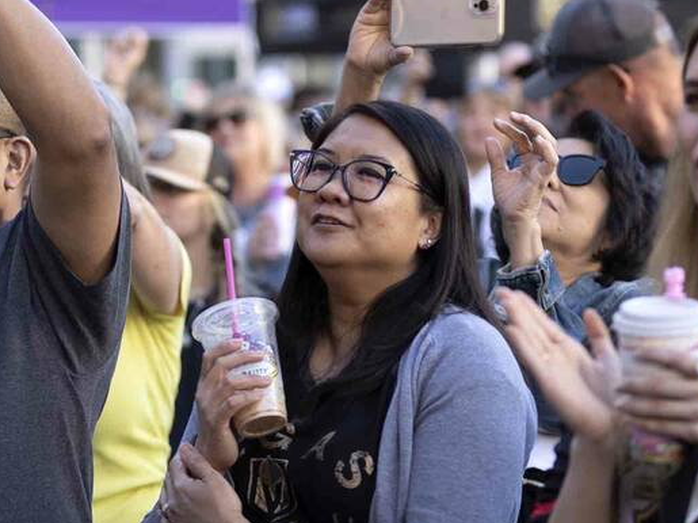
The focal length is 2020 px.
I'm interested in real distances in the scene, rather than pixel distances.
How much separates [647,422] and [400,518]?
86 centimetres

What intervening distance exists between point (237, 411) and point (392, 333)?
1.14 ft

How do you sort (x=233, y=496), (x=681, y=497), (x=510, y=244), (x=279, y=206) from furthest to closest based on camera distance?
(x=279, y=206), (x=510, y=244), (x=233, y=496), (x=681, y=497)

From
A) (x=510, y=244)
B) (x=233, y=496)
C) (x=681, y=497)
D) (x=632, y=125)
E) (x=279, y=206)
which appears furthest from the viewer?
(x=279, y=206)

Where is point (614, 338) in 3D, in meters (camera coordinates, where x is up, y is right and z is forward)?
(-0.14, 0.48, 3.65)

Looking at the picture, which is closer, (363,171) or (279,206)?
(363,171)

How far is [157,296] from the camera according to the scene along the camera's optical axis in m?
4.56

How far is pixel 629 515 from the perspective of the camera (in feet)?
9.31

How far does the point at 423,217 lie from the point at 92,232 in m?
0.59

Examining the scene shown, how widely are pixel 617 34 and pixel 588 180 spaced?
92 centimetres

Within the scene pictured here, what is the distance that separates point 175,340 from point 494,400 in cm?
153

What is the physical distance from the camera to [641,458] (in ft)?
8.73

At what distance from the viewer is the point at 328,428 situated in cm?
346

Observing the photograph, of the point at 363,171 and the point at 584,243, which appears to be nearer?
the point at 363,171

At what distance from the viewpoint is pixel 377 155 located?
11.8 ft

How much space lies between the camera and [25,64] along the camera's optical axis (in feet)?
10.8

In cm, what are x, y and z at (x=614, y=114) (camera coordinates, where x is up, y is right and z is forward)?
(39, 70, 531)

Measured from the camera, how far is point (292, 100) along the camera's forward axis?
18.3 meters

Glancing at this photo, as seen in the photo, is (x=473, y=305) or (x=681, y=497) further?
(x=473, y=305)

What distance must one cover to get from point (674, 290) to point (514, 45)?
34.9 ft

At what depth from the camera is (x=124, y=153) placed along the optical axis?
460 centimetres

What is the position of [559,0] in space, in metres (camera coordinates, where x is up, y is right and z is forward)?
(1.26, 1.02, 9.73)

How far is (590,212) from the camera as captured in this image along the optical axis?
4522 mm
